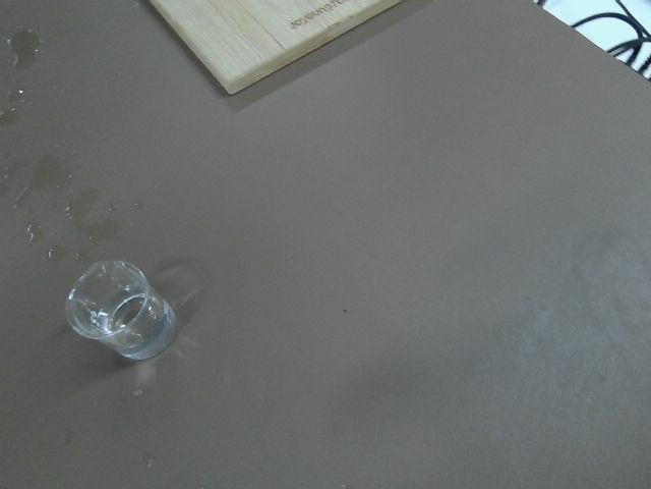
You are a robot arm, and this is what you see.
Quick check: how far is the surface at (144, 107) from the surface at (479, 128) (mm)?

300

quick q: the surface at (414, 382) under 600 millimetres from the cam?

Yes.

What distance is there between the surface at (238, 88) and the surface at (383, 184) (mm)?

164

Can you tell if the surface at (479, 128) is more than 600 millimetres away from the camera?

No.

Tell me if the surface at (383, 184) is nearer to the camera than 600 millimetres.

Yes.

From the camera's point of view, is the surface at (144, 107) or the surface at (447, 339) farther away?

surface at (144, 107)

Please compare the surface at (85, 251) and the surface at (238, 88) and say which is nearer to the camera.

surface at (85, 251)

